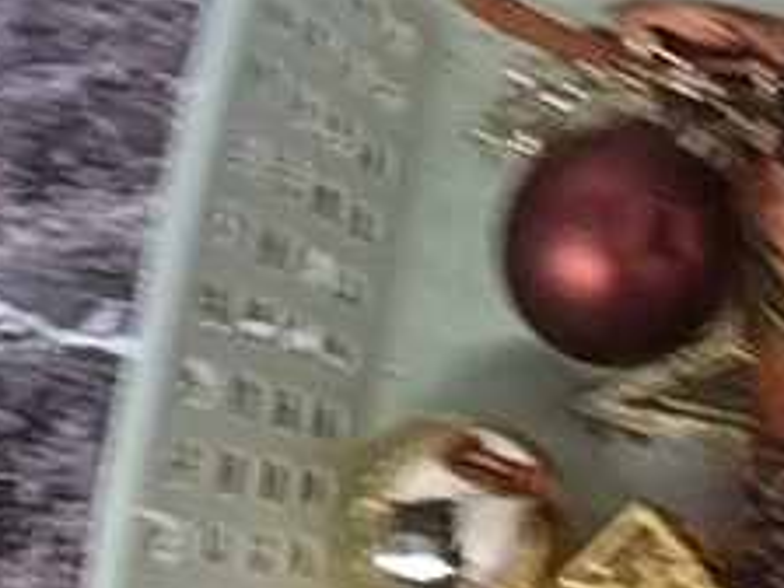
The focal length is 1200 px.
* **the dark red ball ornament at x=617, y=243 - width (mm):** 44
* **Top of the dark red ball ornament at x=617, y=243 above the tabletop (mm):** 47
